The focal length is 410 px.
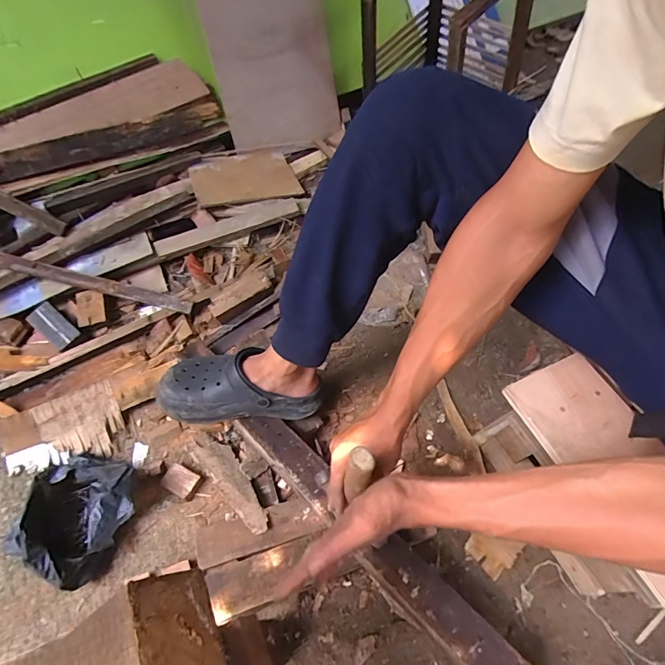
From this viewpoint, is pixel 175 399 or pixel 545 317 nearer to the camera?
pixel 545 317

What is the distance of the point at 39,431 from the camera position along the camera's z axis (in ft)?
2.384

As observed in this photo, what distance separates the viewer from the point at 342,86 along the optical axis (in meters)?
1.299

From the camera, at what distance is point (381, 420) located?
0.474m

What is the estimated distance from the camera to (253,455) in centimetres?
69.7

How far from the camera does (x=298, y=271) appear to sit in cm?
52.0

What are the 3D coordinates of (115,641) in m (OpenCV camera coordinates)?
(-0.084, 0.120, 0.158)

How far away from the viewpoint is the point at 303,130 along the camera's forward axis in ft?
4.149

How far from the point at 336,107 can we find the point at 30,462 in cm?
124.5

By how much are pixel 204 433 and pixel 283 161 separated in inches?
29.78

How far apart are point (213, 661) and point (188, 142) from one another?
1.131 meters

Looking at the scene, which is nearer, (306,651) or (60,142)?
(306,651)

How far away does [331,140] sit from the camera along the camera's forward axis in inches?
46.35

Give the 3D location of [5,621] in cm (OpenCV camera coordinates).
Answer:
(-48.2, 42.6, 59.9)

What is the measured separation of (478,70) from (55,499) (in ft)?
5.093

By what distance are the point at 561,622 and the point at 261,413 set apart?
538mm

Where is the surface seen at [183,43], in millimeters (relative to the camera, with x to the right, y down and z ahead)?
(-348, -673, 946)

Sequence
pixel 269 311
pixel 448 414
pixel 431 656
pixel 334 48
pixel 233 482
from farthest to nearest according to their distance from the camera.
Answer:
pixel 334 48
pixel 269 311
pixel 448 414
pixel 233 482
pixel 431 656

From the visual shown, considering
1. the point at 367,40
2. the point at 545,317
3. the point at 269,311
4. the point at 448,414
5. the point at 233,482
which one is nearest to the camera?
the point at 545,317

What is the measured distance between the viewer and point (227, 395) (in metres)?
0.651

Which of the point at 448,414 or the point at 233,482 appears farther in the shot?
the point at 448,414

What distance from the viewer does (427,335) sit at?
421 millimetres

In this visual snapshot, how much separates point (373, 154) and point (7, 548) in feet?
2.465
